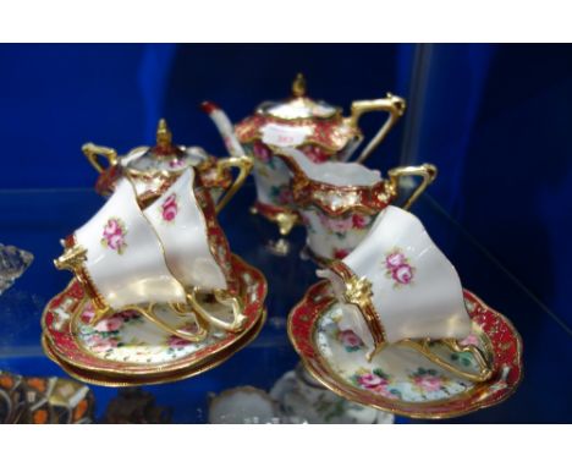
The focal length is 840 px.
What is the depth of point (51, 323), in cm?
51.5
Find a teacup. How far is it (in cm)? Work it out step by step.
Location: (143, 259)
Endpoints: (67, 237), (231, 281)
Span in the image = √((231 - 67)² + (281 - 237)²) = 170 px
True span ≈ 10.1 cm
Distance = focal length × true span / span in the image = 840 × 10.1 / 170 = 49.9 cm
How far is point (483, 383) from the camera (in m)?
0.474
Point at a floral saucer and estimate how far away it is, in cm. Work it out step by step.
Location: (406, 364)
Endpoints: (293, 345), (521, 377)
Span in the image = √((521 - 293)² + (377 - 345)²) = 230 px
True span ≈ 13.4 cm
Distance = focal length × true span / span in the image = 840 × 13.4 / 230 = 48.9 cm
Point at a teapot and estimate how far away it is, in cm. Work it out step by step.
Location: (307, 138)
Endpoints: (253, 174), (389, 93)
Span in the image = √((389 - 253)² + (174 - 93)²) = 158 px
True span ≈ 11.7 cm
Distance = focal length × true span / span in the image = 840 × 11.7 / 158 = 62.2 cm
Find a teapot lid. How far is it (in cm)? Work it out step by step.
Location: (298, 105)
Endpoints: (259, 105), (340, 109)
Span in the image = √((340 - 259)² + (109 - 105)²) = 81 px
True span ≈ 6.1 cm
Distance = focal length × true span / span in the image = 840 × 6.1 / 81 = 63.3 cm
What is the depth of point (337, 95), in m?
0.726
